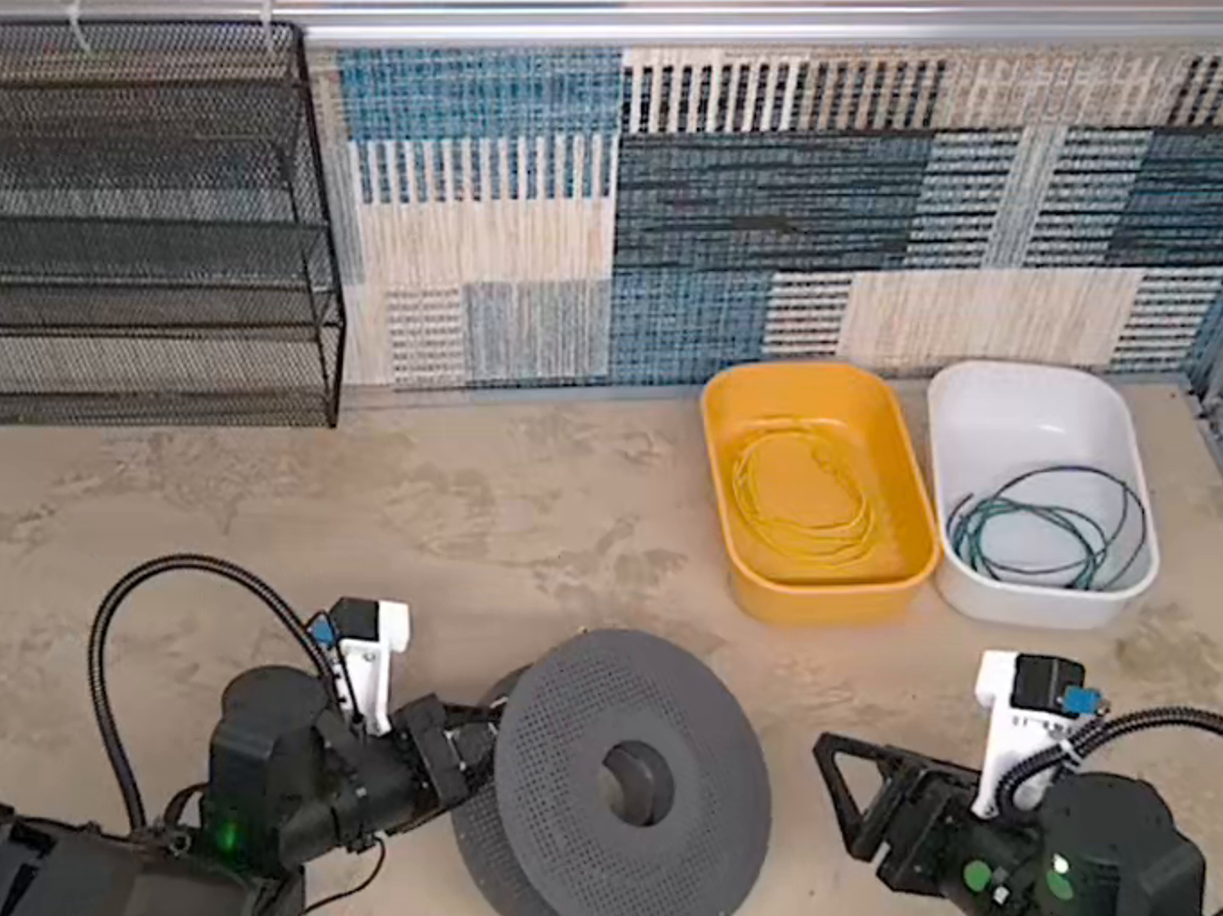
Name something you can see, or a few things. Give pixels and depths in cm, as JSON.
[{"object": "white plastic bin", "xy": [1044, 476], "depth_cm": 114.1}, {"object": "green cable", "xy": [1049, 527], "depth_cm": 113.1}, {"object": "yellow plastic bin", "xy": [818, 496], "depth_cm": 115.0}]
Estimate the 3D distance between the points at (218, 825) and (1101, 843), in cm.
45.2
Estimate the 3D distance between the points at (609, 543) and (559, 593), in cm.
7.2
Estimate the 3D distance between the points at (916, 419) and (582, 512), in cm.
29.0
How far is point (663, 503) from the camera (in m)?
1.156
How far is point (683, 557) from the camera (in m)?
1.122
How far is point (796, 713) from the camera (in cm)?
102.7
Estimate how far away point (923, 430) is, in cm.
113.9
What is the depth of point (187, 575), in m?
0.832
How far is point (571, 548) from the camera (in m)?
1.128
